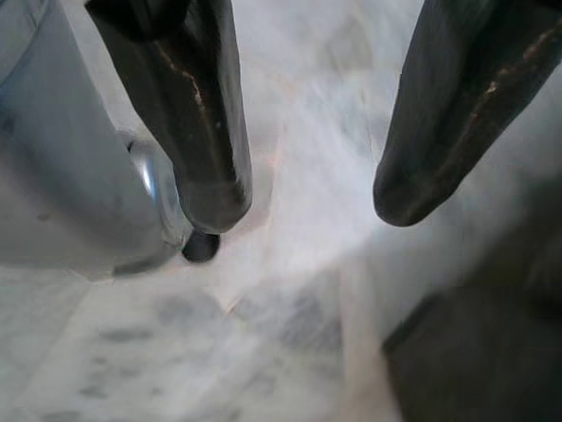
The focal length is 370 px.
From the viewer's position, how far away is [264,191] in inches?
24.48

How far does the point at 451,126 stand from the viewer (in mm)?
64

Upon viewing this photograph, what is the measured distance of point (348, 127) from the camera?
25.25 inches

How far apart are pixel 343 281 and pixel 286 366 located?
16.9 cm

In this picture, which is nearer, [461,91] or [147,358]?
[461,91]

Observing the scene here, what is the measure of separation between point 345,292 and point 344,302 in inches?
0.69

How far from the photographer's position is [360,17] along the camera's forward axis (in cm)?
65.4

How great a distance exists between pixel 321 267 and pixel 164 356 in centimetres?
29.0

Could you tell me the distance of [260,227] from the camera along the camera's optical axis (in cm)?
61.8

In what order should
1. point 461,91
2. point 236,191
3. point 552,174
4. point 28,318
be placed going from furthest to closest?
point 552,174, point 28,318, point 236,191, point 461,91

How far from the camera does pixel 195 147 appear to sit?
0.064 meters

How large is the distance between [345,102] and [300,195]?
0.587 feet

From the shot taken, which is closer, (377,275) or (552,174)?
(377,275)

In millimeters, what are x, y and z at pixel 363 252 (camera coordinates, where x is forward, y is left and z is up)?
(635, -140, -72)

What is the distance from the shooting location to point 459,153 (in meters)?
0.067

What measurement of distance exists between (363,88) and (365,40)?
8.7 cm

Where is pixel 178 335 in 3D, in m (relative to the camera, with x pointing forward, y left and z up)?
(0.596, 0.164, -0.199)

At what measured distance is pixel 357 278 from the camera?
631mm

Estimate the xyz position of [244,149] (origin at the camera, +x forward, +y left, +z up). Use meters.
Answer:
(0.078, 0.008, 0.013)

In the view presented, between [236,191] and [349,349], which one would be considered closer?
[236,191]

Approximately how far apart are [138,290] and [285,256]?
241 millimetres

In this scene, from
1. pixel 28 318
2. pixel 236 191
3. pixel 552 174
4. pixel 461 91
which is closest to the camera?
pixel 461 91

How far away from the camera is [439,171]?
73mm
